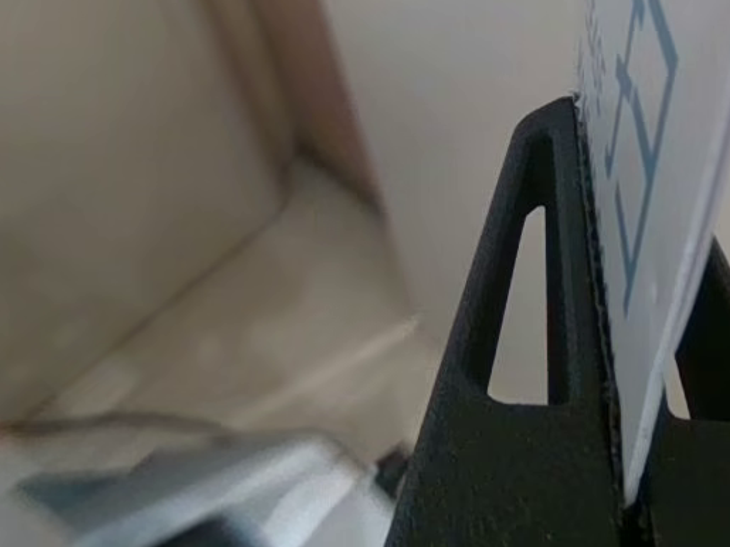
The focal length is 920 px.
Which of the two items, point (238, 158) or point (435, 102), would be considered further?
point (238, 158)

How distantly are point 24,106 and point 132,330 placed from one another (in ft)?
1.14

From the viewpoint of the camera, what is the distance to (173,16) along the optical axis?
964mm

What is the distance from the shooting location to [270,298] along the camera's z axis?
116.4 cm

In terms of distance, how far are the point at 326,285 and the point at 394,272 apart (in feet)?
0.28

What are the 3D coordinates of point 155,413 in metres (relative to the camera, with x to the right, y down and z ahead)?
(-0.236, 0.157, 1.106)

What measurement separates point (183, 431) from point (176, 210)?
25.4 centimetres

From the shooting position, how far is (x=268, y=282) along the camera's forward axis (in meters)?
1.17

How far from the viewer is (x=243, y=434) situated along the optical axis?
3.528 feet

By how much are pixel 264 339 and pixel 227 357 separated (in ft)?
0.15

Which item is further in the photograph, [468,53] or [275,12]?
[275,12]

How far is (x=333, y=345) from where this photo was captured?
3.651 feet

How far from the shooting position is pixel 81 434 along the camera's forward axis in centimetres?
110.7

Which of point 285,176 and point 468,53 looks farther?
point 285,176

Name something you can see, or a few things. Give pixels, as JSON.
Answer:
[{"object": "sign", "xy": [678, 21]}]

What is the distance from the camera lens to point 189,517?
2.486 ft

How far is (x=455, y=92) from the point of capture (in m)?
0.64

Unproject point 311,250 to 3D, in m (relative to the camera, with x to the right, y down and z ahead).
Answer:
(-0.067, -0.031, 1.188)
